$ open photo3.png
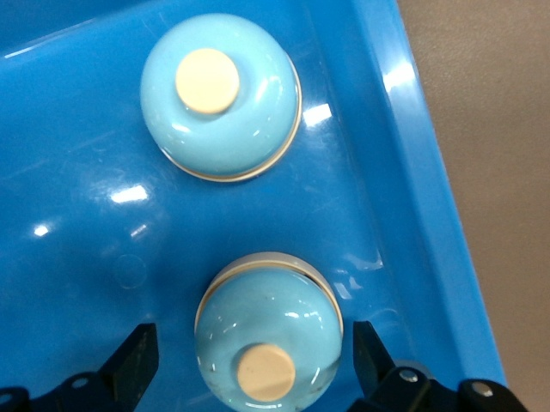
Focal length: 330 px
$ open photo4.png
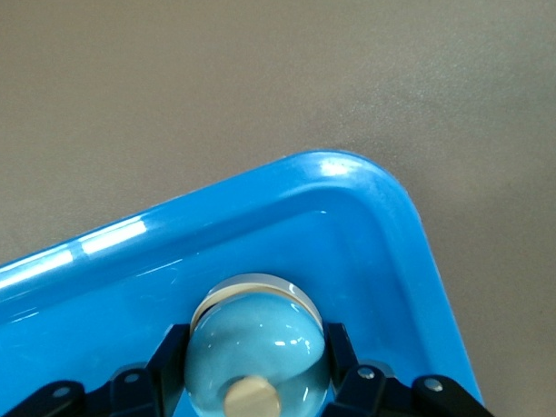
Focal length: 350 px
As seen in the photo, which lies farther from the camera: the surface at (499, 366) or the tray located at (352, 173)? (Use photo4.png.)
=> The surface at (499, 366)
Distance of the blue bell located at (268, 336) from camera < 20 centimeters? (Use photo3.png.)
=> Yes
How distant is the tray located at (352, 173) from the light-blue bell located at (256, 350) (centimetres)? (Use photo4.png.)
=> 6.9 centimeters
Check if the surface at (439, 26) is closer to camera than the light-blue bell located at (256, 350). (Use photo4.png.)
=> No
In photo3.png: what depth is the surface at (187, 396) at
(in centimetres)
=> 16.0 centimeters
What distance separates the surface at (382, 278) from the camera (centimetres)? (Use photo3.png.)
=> 15.1 centimeters
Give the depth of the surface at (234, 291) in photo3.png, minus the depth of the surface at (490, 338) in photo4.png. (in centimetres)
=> -3.3 centimeters
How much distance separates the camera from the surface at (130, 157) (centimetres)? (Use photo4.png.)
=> 15.9 centimeters
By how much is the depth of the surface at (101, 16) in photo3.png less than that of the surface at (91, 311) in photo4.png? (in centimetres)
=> 2.1 centimeters
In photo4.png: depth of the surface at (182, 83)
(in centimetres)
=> 15.7 centimeters
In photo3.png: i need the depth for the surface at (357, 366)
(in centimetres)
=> 13.9 centimeters
